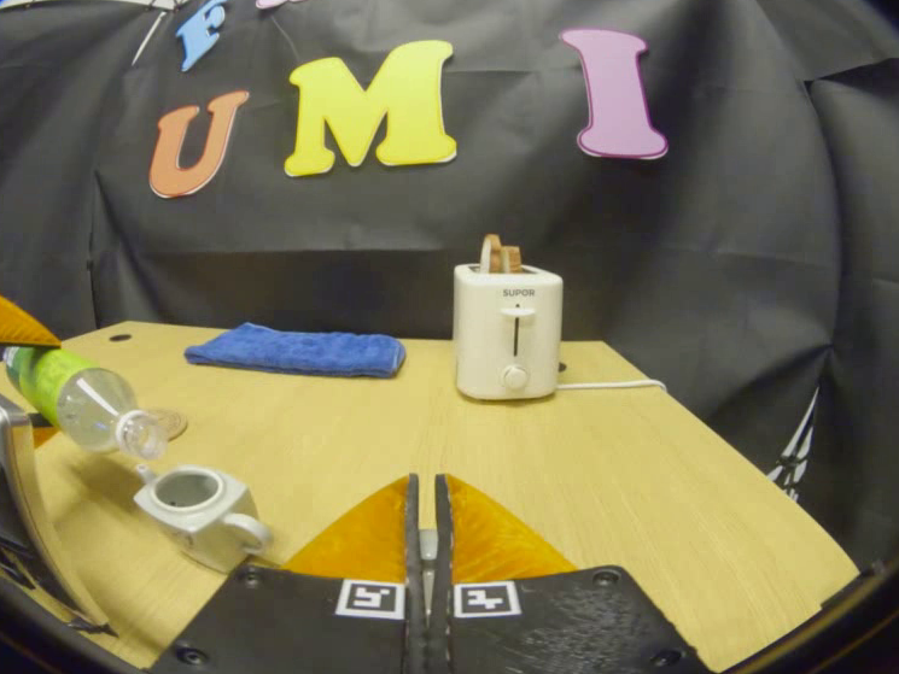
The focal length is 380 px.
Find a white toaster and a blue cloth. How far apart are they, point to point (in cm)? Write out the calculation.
White toaster: pixel (506, 332), depth ≈ 42.5 cm
Blue cloth: pixel (254, 346), depth ≈ 58.9 cm
Difference in the image plane ≈ 38.1 cm
Depth difference = 58.9 - 42.5 = 16.4 cm
Total distance = √(difference in the image plane² + depth difference²) = √(38.1² + 16.4²) = 41.5 cm
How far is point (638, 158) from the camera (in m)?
0.515
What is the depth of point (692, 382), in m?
0.560
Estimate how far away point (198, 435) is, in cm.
33.0
